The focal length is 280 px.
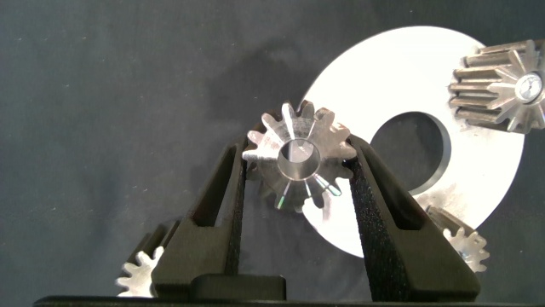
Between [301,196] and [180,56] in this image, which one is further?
[180,56]

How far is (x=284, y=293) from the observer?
2.37 inches

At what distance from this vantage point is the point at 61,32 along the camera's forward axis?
14.1 cm

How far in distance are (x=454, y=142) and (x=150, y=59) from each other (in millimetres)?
177

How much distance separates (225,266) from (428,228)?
0.06 m

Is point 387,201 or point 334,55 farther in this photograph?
point 334,55

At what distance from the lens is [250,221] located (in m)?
0.17

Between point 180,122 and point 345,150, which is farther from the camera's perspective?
point 180,122

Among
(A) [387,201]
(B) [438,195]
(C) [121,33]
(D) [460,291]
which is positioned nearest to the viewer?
(D) [460,291]

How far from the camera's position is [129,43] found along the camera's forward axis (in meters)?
0.14

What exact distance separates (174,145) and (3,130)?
92 millimetres

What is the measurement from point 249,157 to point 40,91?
0.421 ft

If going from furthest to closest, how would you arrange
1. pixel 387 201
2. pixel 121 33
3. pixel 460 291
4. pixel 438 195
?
pixel 438 195, pixel 121 33, pixel 387 201, pixel 460 291

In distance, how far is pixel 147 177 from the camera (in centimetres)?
16.1

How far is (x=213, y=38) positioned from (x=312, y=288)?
16.9 cm

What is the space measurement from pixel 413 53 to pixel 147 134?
15.1 cm

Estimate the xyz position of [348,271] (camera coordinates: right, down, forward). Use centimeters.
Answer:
(5.2, 8.0, 18.7)

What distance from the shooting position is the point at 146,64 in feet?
0.48

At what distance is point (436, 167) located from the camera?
0.17m

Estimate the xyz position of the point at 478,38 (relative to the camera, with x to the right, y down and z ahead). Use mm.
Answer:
(117, -65, 155)

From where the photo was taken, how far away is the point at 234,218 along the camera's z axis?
0.264 ft

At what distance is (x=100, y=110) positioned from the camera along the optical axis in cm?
15.1

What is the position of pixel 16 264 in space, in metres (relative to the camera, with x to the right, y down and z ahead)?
(-0.158, 0.069, 0.169)
